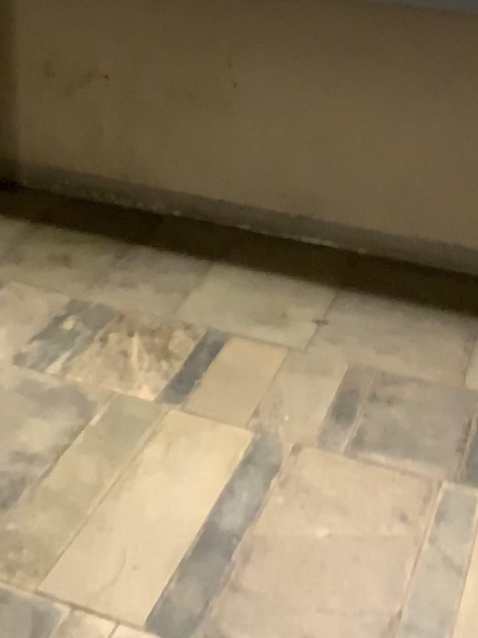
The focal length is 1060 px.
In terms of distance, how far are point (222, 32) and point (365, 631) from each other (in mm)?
1664

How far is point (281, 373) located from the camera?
2431 mm

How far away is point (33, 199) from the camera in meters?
3.20

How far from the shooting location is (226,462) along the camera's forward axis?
215 cm

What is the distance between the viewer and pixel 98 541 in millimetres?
1929

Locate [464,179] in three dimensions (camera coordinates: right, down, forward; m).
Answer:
(0.59, -0.36, 2.81)

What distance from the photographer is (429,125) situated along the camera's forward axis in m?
2.77

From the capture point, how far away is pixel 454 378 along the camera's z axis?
8.05 ft

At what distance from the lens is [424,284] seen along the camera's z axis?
2835 millimetres

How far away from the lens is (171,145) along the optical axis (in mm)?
3046

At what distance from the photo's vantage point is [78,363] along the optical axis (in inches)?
95.5

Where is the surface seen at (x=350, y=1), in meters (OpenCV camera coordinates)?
(0.29, -0.81, 2.68)

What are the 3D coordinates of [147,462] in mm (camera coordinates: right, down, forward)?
(-181, 280, 2129)
